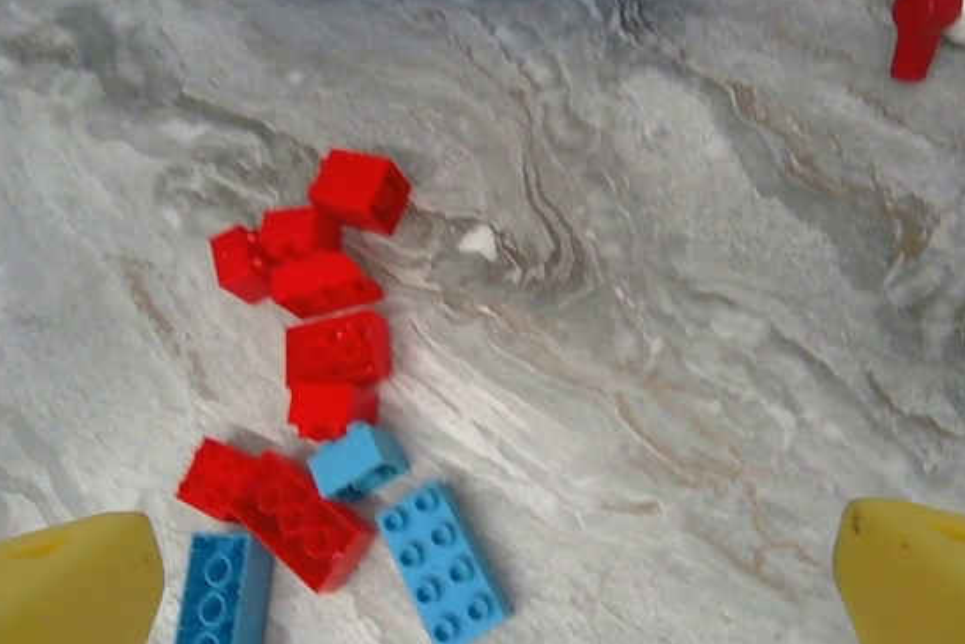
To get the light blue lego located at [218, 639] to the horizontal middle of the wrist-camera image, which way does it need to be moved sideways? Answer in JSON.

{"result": "right"}

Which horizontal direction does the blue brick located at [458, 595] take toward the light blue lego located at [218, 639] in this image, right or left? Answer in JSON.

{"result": "left"}

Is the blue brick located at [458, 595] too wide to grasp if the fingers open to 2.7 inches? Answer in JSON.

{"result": false}

